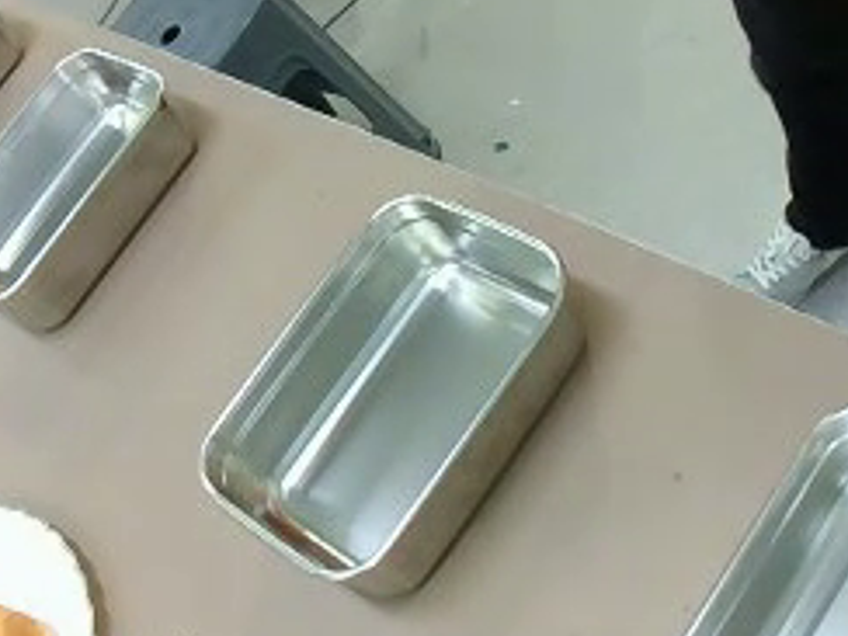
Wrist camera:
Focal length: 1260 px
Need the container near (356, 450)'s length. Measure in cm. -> I'd say 19.0 centimeters.
